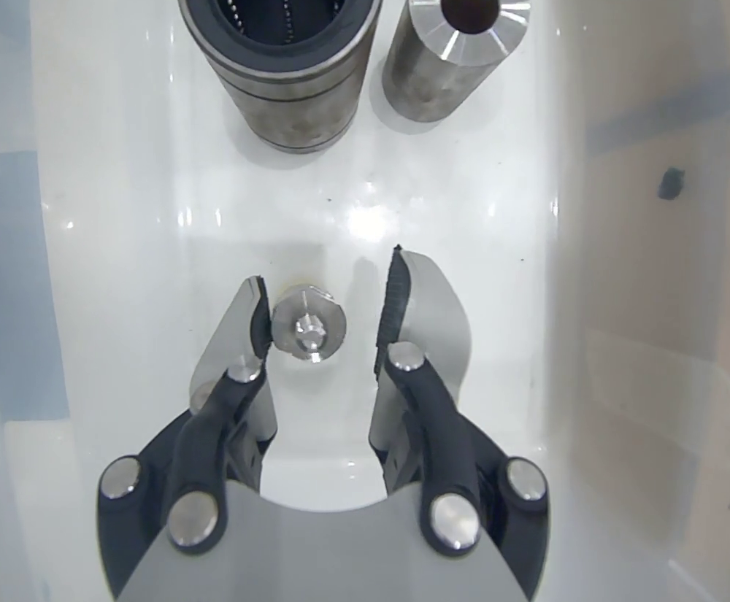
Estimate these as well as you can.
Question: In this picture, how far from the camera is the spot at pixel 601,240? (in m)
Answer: Approx. 0.142 metres

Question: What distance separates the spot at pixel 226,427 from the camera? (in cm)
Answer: Approx. 7.5 centimetres

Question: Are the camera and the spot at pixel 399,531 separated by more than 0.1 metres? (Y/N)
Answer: N

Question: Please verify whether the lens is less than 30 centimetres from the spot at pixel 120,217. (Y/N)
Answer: Y

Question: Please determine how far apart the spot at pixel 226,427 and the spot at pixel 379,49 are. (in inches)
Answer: Approx. 6.3 inches

